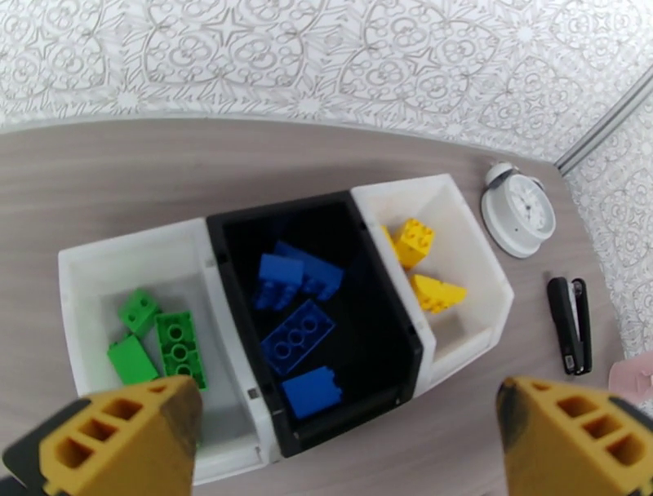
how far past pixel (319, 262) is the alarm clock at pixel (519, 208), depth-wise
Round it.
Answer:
Something like 13 centimetres.
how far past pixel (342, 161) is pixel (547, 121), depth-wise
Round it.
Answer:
Something like 13 centimetres.
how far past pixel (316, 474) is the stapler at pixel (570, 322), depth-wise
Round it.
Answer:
Something like 15 centimetres.
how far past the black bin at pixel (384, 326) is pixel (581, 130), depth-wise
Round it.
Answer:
Something like 30 centimetres.
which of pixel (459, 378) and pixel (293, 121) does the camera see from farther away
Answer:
Pixel (293, 121) lies farther out.
